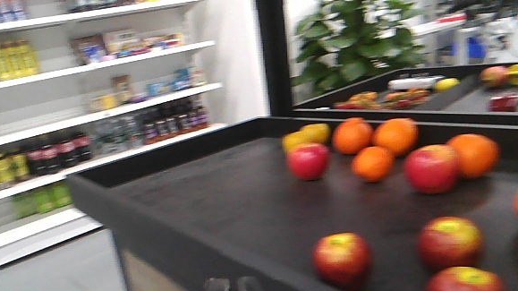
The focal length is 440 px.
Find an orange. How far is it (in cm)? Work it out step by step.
Position in the image: (479, 151)
Endpoints: (467, 134), (485, 172)
Span in pixels = √((485 − 467)² + (172 − 134)²) = 42 px
Real span ≈ 8.2 cm
Distance from the camera = focal length × real span ÷ span in pixels = 440 × 8.2 ÷ 42 = 85.9 cm
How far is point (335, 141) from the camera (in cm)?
119.6
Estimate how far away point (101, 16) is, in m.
2.826
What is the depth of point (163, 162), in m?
1.385
